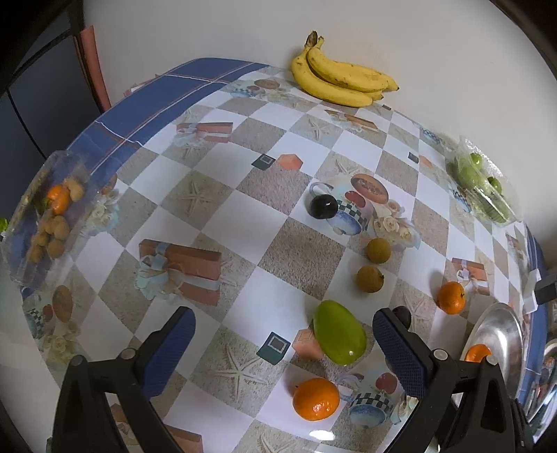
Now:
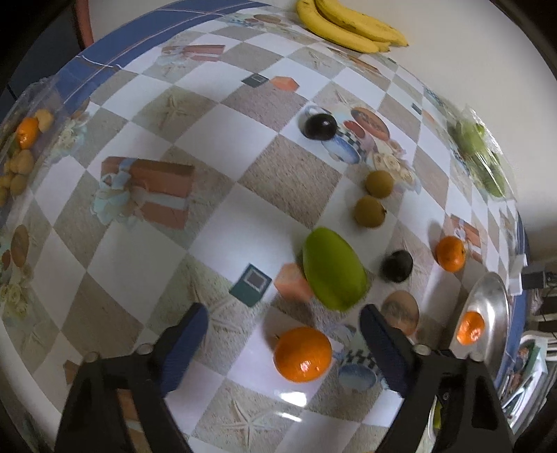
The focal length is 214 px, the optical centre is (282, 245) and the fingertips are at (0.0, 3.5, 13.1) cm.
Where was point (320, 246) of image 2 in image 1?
[325, 314]
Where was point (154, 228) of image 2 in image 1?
[192, 304]
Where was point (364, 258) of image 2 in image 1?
[367, 319]
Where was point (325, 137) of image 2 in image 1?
[329, 215]
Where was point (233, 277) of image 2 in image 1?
[259, 343]
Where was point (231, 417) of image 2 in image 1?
[259, 449]
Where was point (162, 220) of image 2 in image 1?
[198, 298]
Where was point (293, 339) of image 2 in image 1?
[308, 387]
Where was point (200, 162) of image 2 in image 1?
[225, 248]
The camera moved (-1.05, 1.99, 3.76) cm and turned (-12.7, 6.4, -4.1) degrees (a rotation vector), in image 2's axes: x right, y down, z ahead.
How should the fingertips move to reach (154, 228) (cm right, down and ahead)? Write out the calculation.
Match in image 1: (192, 304)
Lens distortion: too large to triangulate
Estimated depth ≈ 13.1 cm
Right of the camera ≈ -9.0 cm
Down from the camera ≈ -1.2 cm
From the fingertips = (right, down, depth) - fingertips = (-9.0, -1.2, 13.1) - (0.0, 3.5, 13.1) = (-9.0, -4.7, 0.0) cm
Between the fingers? no
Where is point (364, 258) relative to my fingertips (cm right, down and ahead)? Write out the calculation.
Match in image 1: (367, 319)
Lens distortion: too large to triangulate
Estimated depth ≈ 16.4 cm
Right of the camera ≈ 6.6 cm
Down from the camera ≈ 1.1 cm
From the fingertips = (right, down, depth) - fingertips = (6.6, 1.1, 16.4) - (0.0, 3.5, 13.1) = (6.6, -2.4, 3.3) cm
Between the fingers? no
